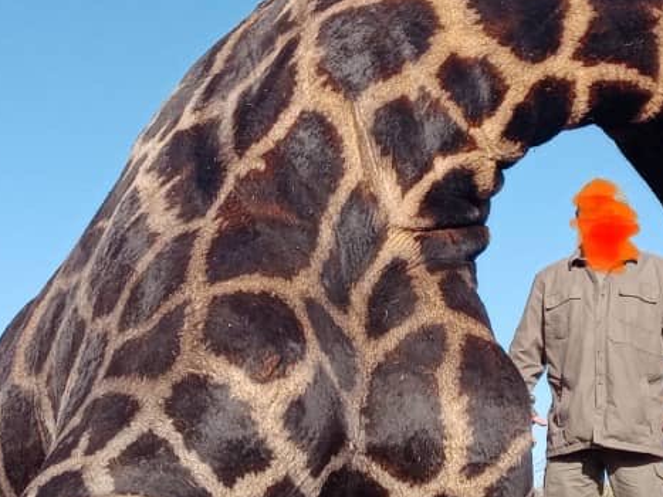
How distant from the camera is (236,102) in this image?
3.71 meters

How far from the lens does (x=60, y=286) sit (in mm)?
4145

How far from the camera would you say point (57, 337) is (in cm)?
389

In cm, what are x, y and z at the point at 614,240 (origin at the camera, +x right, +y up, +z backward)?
(147, 4, -771)

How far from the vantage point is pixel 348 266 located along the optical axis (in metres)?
3.45

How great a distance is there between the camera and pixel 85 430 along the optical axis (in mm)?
3247

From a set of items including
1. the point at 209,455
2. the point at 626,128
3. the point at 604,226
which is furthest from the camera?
the point at 604,226

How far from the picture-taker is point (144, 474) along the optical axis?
3148 millimetres

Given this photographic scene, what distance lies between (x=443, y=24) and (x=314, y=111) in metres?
0.39

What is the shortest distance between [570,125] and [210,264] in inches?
40.0

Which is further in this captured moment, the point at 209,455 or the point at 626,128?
the point at 626,128

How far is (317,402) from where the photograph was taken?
3.26 meters

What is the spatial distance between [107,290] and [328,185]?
589 mm

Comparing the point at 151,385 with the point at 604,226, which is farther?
the point at 604,226

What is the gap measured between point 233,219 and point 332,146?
0.98 ft

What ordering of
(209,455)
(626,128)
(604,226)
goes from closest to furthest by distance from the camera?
(209,455) → (626,128) → (604,226)

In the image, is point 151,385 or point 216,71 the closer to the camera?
point 151,385

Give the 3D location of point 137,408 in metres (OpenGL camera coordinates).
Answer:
(-0.42, -0.34, -3.21)

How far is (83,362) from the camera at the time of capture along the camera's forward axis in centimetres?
353

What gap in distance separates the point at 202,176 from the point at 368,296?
0.50m

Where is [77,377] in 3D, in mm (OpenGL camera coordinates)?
(-595, -302, -3533)

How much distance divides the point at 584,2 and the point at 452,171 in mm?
586

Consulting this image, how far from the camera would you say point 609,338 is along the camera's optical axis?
7543 mm
